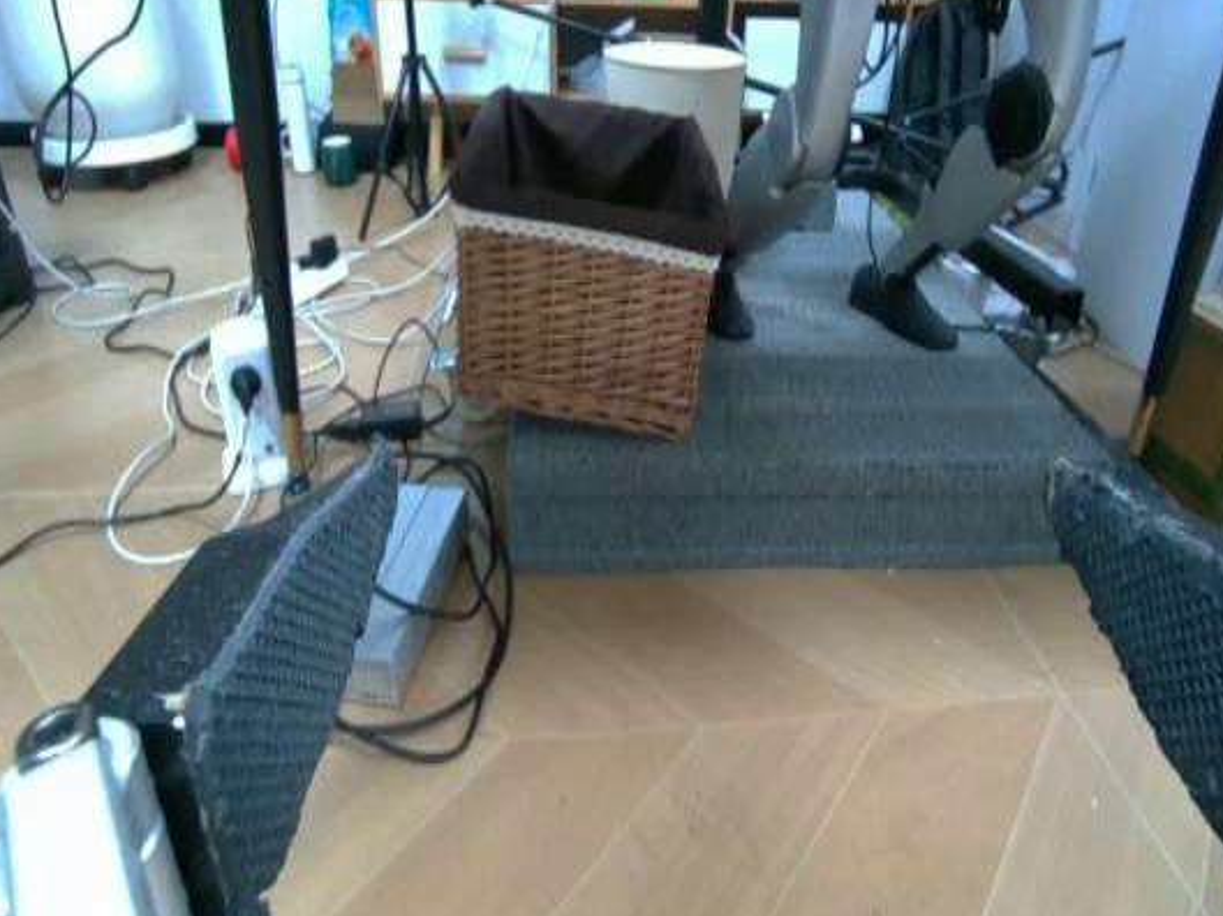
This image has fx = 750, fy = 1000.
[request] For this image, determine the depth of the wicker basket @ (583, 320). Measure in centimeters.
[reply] About 87.5 cm
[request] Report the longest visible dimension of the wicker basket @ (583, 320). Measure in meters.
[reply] About 0.285 m
